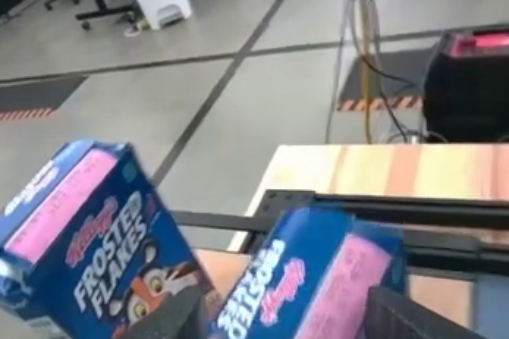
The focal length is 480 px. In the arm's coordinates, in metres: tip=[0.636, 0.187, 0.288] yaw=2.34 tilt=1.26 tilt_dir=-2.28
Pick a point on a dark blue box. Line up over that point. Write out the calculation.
Dark blue box: pixel (305, 338)
Going straight down, the gripper lands at: (289, 312)
Error right in the image ≈ 0.002 m
Error up in the image ≈ -0.006 m
Image right, in the arm's axes = (cos(yaw), sin(yaw)) = (cos(2.34), sin(2.34)) = (-0.696, 0.718)
Image up, in the arm's axes = (-sin(yaw), cos(yaw)) = (-0.718, -0.696)
Move = error right · image right + error up · image up = 0.002 · (-0.696, 0.718) + (-0.006) · (-0.718, -0.696) = (0.003, 0.006) m
Target = tip + move = (0.636, 0.187) + (0.003, 0.006) = (0.639, 0.193) m
Length of the move = √(0.003² + 0.006²) = 0.007 m
Lined up before the move (within 0.02 m)? 0.007 < 0.02, so yes
